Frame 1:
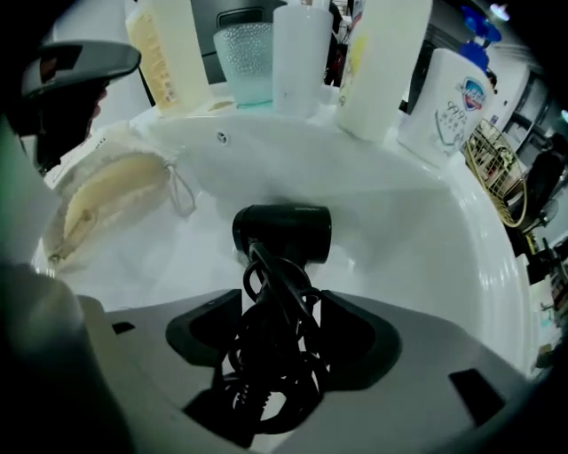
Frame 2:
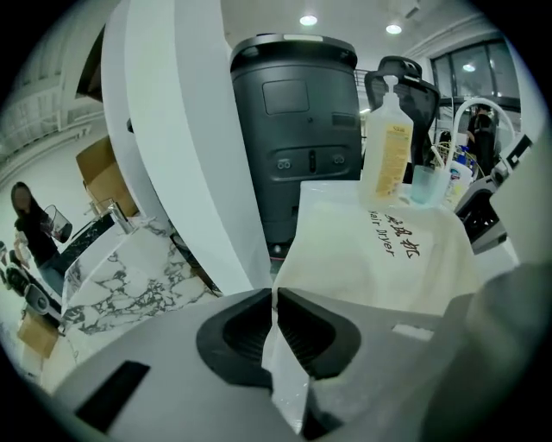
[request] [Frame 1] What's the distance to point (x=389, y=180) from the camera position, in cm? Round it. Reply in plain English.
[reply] The distance between the camera and point (x=389, y=180) comes out to 11 centimetres.
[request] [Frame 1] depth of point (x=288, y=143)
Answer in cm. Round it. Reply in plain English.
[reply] Point (x=288, y=143) appears at a camera distance of 14 centimetres.
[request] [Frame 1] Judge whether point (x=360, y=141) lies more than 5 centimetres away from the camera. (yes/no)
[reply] Yes
